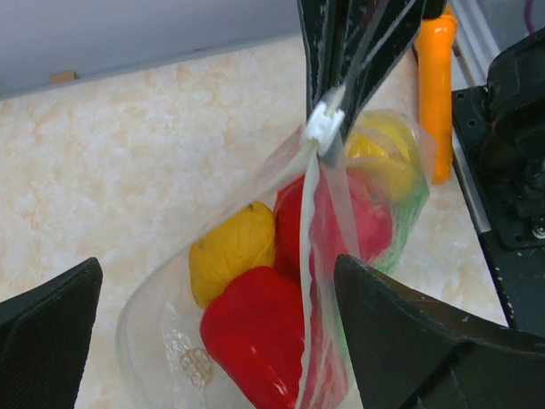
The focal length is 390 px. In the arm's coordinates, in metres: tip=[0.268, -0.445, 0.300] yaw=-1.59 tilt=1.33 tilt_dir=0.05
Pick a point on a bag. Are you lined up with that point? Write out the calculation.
Bag: at (233, 348)
Where the gripper would land if lowered vertically: (256, 310)
Offset right in the picture ≈ -0.015 m
Offset up in the picture ≈ -0.020 m
Picture right, in the arm's axes = (cos(yaw), sin(yaw)) = (cos(-1.59), sin(-1.59)) = (-0.019, -1.000)
Picture up, in the arm's axes = (-sin(yaw), cos(yaw)) = (1.000, -0.019)
Move = offset right × picture right + offset up × picture up = -0.015 × (-0.019, -1.000) + (-0.020) × (1.000, -0.019) = (-0.020, 0.015) m
New position = tip + move = (0.268, -0.445) + (-0.020, 0.015) = (0.248, -0.430) m
Length of the move = √((-0.020)² + 0.015²) = 0.025 m
Lined up (within 0.02 m)? 0.025 ≥ 0.02, so no
